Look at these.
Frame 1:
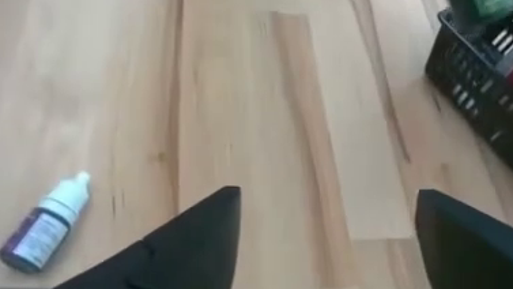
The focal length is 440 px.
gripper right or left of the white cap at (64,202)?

Right

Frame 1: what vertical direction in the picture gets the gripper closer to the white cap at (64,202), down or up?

Down

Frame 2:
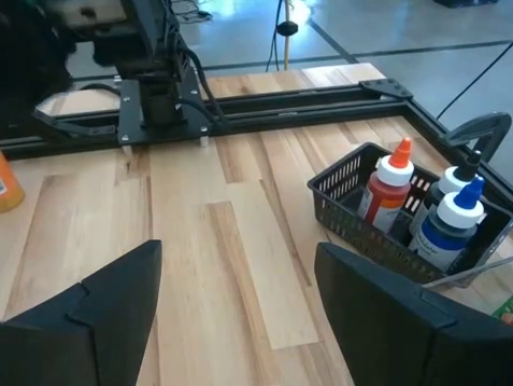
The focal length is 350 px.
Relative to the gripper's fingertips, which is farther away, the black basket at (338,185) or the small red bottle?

The black basket

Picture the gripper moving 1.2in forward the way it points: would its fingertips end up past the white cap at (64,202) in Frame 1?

No

